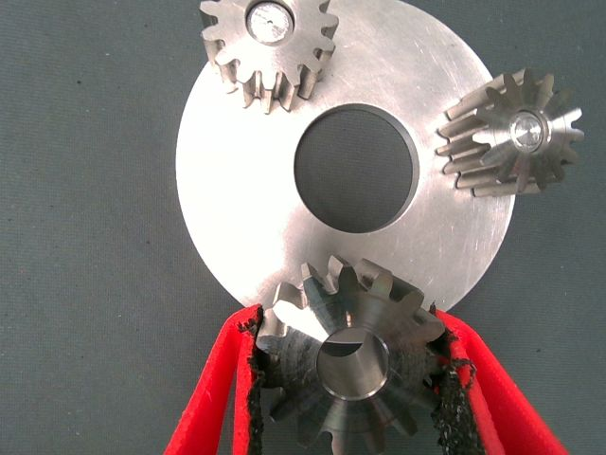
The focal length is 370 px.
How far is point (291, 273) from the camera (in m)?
0.15
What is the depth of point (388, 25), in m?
0.15
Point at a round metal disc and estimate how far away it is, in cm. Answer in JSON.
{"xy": [401, 66], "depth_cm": 14.9}
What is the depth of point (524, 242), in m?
0.17
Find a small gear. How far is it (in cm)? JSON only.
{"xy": [509, 133], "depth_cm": 12.7}
